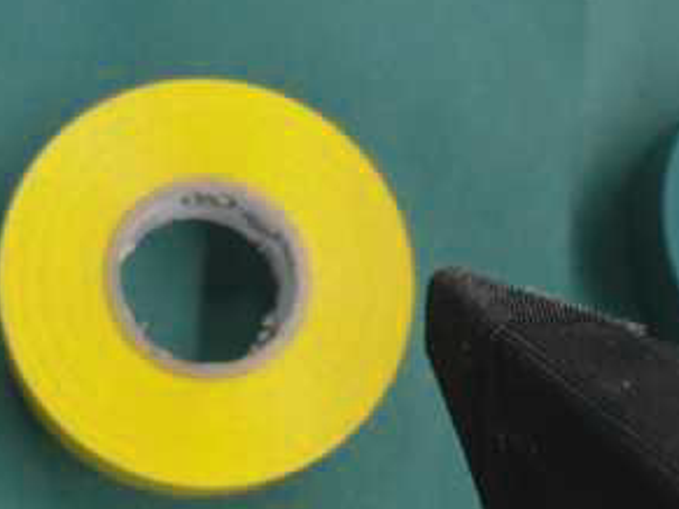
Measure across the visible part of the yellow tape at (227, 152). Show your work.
True span ≈ 7.4 cm
Edges: (206, 80), (206, 493)
Span in pixels = 493 - 80 = 413 px
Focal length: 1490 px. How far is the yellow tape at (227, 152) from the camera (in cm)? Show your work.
Depth = focal length * true span / span in pixels = 1490 * 7.4 / 413 = 26.7 cm
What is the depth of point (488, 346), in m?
0.14
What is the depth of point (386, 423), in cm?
27.6
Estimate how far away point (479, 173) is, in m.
0.29
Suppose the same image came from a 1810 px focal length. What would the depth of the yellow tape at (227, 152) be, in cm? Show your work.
Depth = focal length * true span / span in pixels = 1810 * 7.4 / 413 = 32.4 cm
